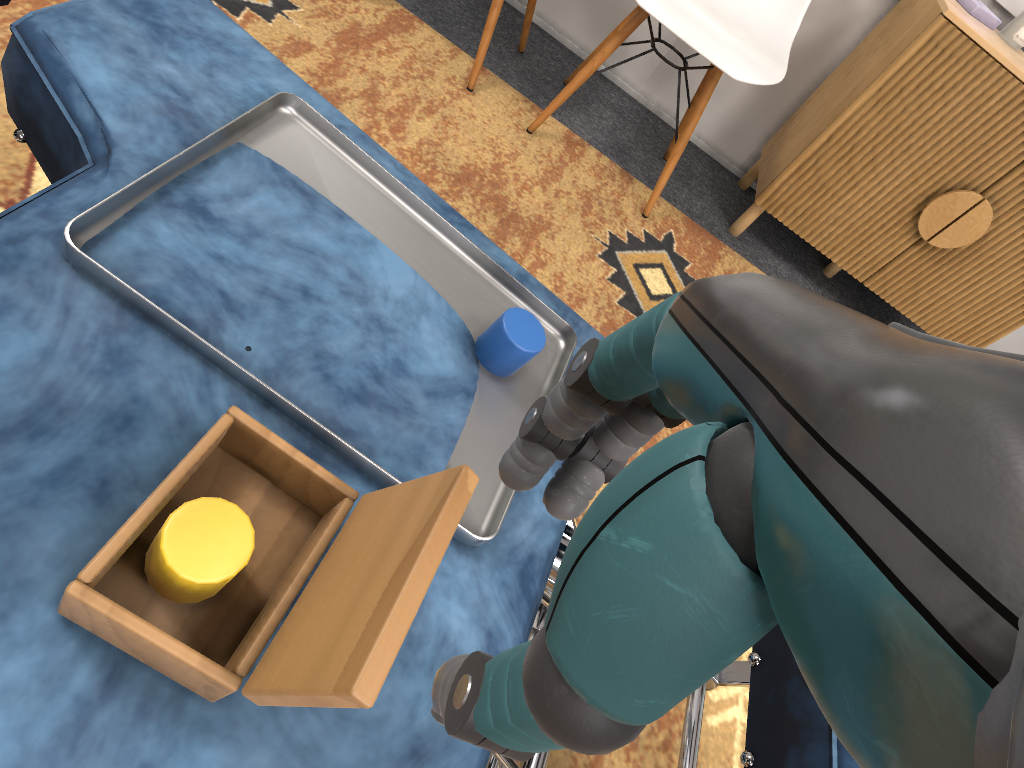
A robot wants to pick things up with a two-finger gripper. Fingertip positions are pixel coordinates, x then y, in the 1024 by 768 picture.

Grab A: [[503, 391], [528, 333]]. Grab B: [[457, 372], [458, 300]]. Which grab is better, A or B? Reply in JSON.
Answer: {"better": "A", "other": "misses"}

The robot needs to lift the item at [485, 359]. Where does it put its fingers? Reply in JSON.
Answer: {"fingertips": [[475, 320], [528, 379]]}

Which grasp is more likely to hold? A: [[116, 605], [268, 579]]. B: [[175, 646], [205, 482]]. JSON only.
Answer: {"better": "B", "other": "blocked"}

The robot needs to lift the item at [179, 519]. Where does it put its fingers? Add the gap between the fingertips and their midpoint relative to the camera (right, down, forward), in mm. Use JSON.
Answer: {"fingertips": [[167, 498], [219, 623]], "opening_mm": 65, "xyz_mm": [-151, 83, 314]}

